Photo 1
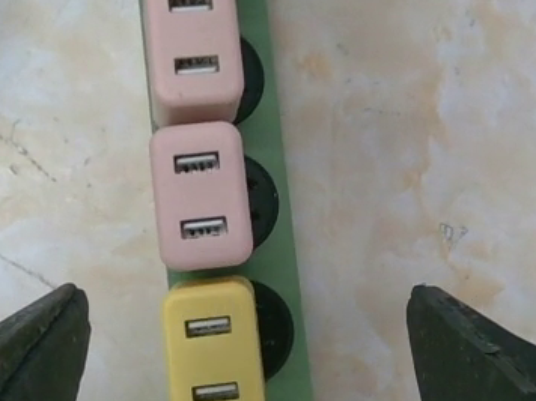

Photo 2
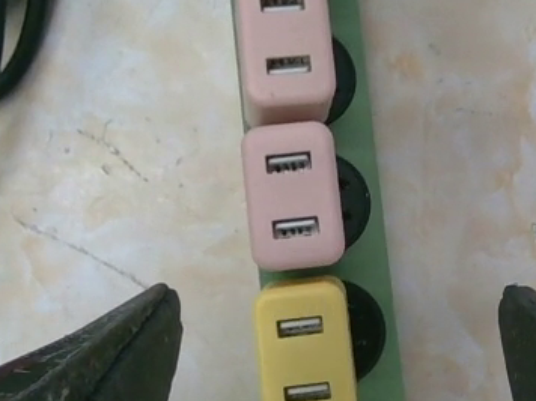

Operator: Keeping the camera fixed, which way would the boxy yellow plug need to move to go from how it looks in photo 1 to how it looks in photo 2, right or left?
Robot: Right.
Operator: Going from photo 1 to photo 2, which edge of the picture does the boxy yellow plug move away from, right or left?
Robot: Left.
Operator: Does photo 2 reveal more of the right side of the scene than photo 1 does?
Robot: No.
